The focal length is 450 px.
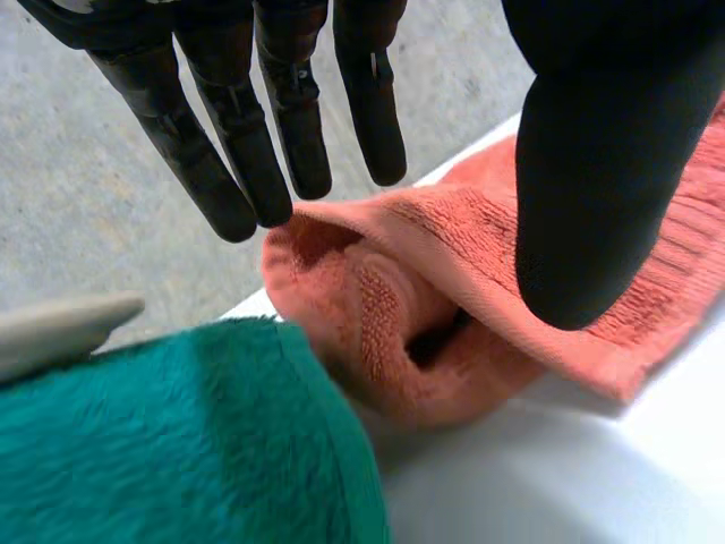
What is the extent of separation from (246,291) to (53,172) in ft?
0.828

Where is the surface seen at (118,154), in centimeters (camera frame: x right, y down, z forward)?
(-28.2, -13.9, 50.7)

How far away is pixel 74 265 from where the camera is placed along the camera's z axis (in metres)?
0.511

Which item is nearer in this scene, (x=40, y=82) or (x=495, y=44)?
(x=40, y=82)

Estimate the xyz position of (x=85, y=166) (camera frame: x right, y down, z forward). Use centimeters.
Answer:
(-31.4, -12.4, 49.8)

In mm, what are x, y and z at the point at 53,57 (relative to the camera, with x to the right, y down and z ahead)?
(-330, -233, 470)

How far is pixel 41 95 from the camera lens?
0.473 m

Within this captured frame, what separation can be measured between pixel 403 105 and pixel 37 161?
457 mm

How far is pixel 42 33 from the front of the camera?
0.465 meters

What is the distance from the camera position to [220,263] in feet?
1.865

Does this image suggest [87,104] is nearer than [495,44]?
Yes

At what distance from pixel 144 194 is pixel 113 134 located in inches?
2.86

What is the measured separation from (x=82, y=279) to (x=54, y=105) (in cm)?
19.2

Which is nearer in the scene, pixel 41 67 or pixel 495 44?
pixel 41 67

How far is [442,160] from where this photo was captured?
0.673m

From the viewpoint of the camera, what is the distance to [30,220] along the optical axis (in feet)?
1.604

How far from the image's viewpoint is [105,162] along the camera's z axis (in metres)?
0.504

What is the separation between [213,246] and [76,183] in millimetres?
164

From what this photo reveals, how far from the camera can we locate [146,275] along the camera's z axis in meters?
0.539

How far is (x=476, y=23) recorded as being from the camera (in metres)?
0.649

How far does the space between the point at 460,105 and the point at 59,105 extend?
517 mm
